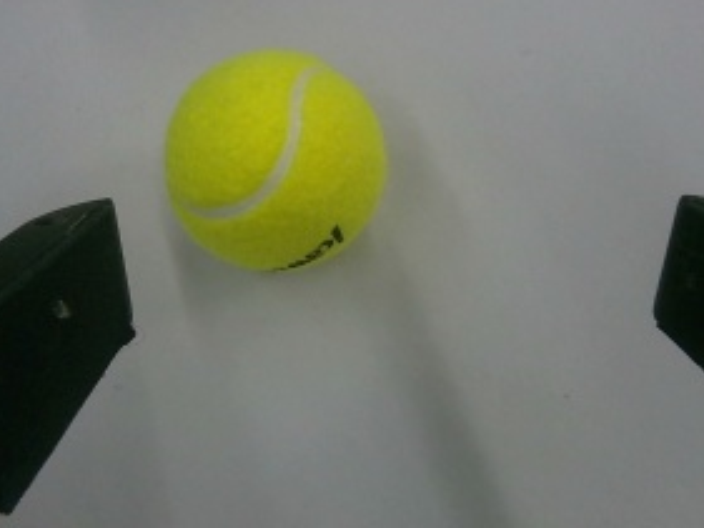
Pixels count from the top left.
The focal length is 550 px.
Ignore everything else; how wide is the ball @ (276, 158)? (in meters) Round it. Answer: 0.06 meters.
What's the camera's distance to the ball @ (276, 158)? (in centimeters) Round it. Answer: 14 centimeters.
